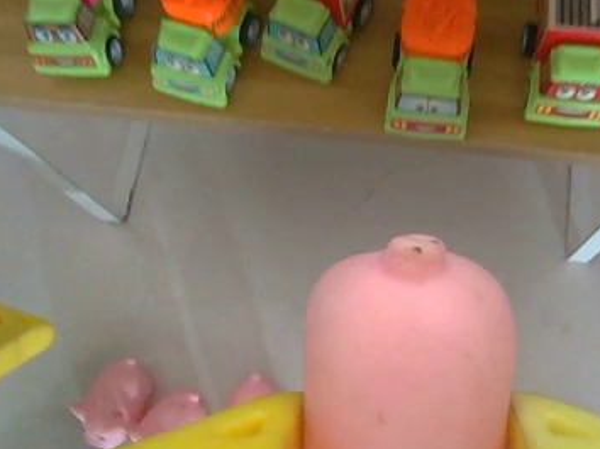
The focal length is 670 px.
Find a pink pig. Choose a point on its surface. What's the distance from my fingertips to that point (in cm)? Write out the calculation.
Where the fingertips would meet: at (408, 426), depth ≈ 9.4 cm
Pink pig: at (412, 356), depth ≈ 7.9 cm
Ahead = object depth - fingertip depth = 7.9 - 9.4 = -1.5 cm
Right of the fingertips ≈ 0.0 cm
Down from the fingertips ≈ -1.4 cm
Straight-line distance = √(ahead² + right² + down²) = √((-1.5)² + 0.0² + (-1.4)²) = 2.1 cm
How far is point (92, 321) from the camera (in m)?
0.390
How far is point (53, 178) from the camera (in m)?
0.338
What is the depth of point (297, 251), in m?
0.402
